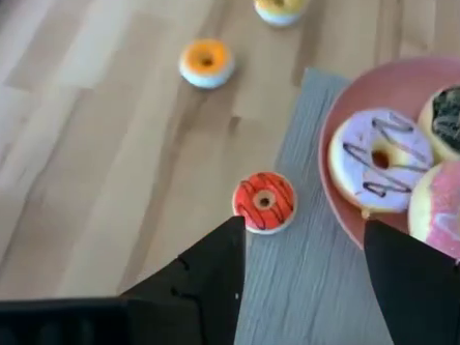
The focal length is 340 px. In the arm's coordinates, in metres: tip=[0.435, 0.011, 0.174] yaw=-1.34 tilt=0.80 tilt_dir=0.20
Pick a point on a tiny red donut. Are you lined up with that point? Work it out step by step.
Tiny red donut: at (263, 196)
Going straight down, the gripper lands at: (285, 298)
Error right in the image ≈ -0.020 m
Error up in the image ≈ 0.082 m
Image right, in the arm's axes = (cos(yaw), sin(yaw)) = (cos(-1.34), sin(-1.34)) = (0.229, -0.973)
Image up, in the arm's axes = (-sin(yaw), cos(yaw)) = (0.973, 0.229)
Move = error right × image right + error up × image up = -0.020 × (0.229, -0.973) + 0.082 × (0.973, 0.229) = (0.075, 0.038) m
New position = tip + move = (0.435, 0.011) + (0.075, 0.038) = (0.510, 0.049) m
Distance to move = √(0.075² + 0.038²) = 0.084 m
Lined up (within 0.02 m)? 0.084 ≥ 0.02, so no
